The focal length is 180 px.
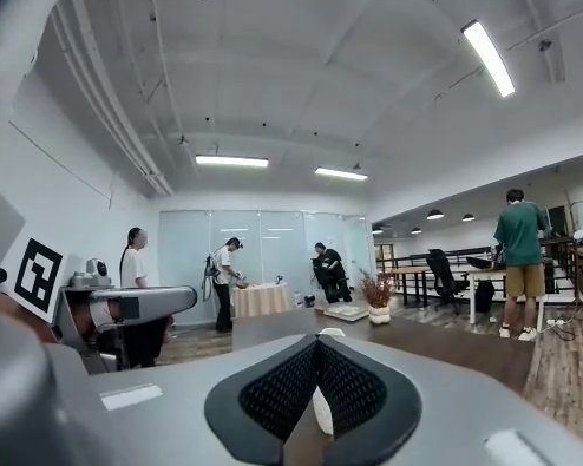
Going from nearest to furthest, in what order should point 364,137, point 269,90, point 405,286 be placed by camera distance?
point 269,90 < point 405,286 < point 364,137

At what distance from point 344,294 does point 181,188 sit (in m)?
3.992

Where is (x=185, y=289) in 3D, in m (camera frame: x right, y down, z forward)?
(-0.124, 0.063, 0.190)

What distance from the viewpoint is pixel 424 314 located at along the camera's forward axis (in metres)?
2.143

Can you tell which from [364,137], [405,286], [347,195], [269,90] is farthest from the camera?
[347,195]

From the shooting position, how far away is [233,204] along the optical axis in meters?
3.879

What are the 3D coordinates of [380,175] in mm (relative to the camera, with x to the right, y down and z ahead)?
(2397, -1632, 4411)

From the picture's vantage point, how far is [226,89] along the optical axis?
2.310 meters

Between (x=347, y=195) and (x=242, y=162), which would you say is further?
(x=347, y=195)

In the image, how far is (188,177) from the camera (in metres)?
3.722

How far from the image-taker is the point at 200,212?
3655mm

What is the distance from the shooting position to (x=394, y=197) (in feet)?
13.091

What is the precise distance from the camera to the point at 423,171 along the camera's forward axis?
3175 millimetres

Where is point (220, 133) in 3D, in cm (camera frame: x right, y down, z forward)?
(-130.1, -175.6, 295.1)

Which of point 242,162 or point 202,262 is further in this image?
point 202,262

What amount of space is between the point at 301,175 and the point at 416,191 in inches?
110.07

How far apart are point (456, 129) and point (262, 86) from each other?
3.559m

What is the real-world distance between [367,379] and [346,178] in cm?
529.8

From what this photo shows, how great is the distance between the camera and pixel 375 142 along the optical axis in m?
3.536

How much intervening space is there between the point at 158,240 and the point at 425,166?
5.770m

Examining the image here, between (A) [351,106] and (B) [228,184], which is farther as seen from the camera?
(B) [228,184]

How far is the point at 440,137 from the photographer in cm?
266.2

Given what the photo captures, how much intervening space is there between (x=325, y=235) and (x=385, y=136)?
2.698m
